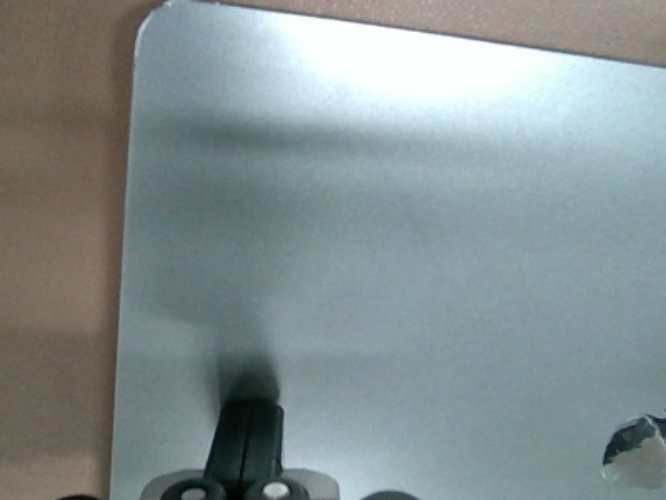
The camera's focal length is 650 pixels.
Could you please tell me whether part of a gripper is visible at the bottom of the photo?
Yes, part of a black gripper is visible at the bottom.
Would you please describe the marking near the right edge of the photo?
It is a roundish mark with an uneven mix of dark and pale patches.
The lid at x=472, y=242 is how far from the spot at x=651, y=445? Tell me briefly.
4.1 in or so.
For this image, determine the depth of the spot at x=651, y=445. Tell me briefly.
Roughly 8.4 in.
How far away does the surface at x=180, y=434 sit from the point where this was shot? Tell me briefly.
That's 6.6 in.
Quick one: depth of the lid at x=472, y=242? Tell me briefly.
The camera is 6.4 in from the lid at x=472, y=242.
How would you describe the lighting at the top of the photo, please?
Very bright, with a strong white glare.
